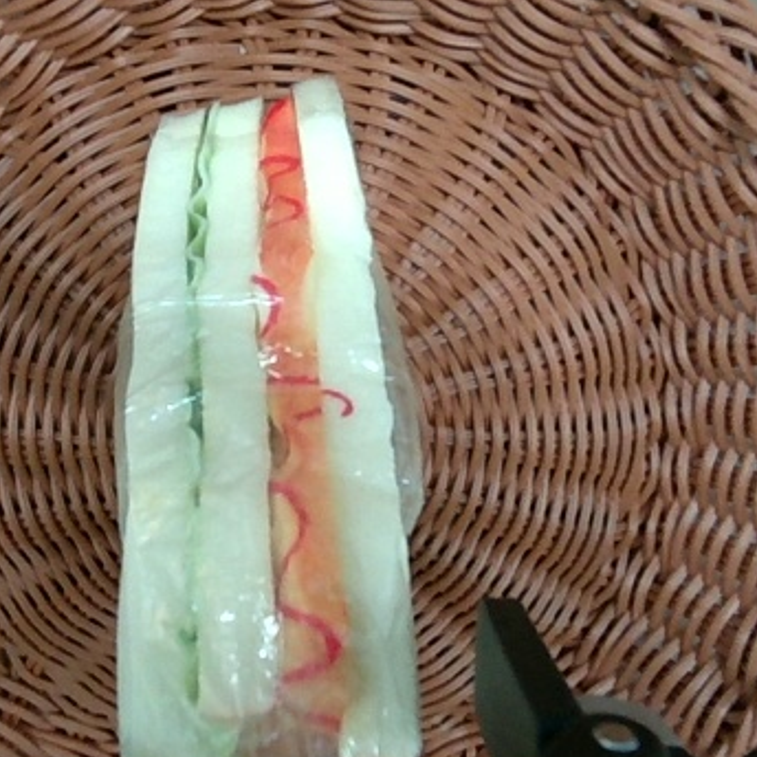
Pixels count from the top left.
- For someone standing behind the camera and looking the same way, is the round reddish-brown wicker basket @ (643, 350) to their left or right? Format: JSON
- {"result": "right"}
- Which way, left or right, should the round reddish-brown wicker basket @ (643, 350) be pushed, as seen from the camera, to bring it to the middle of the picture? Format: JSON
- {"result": "left"}
